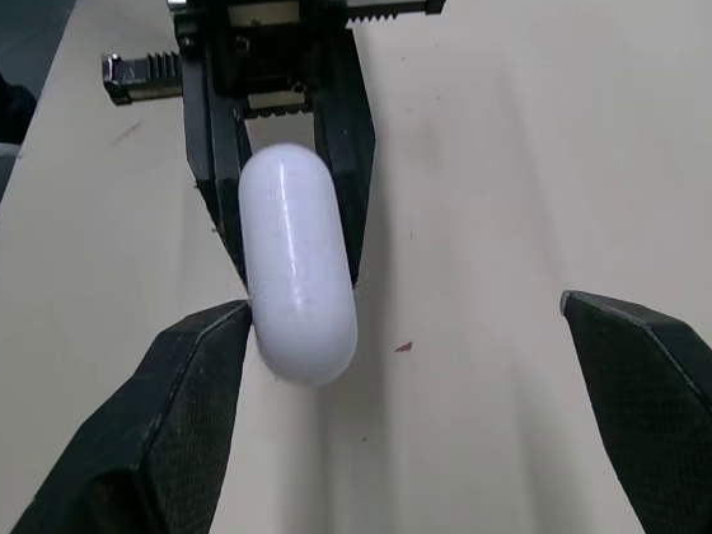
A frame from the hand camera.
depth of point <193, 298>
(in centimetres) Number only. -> 19.0
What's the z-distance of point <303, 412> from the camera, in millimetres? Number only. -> 176
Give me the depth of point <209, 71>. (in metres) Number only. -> 0.137
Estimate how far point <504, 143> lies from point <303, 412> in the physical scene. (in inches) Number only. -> 6.0
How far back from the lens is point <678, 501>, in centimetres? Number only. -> 6.7
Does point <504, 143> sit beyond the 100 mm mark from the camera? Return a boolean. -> true
